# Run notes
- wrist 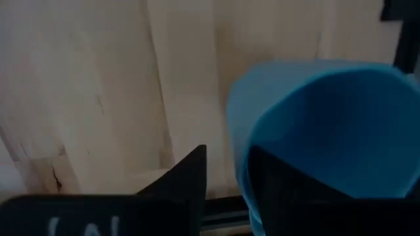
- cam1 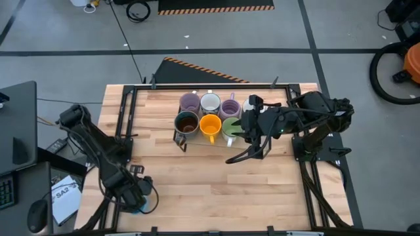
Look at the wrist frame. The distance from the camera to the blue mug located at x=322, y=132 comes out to 6 inches.
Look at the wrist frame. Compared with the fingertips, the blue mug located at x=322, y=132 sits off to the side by 3 inches to the right.
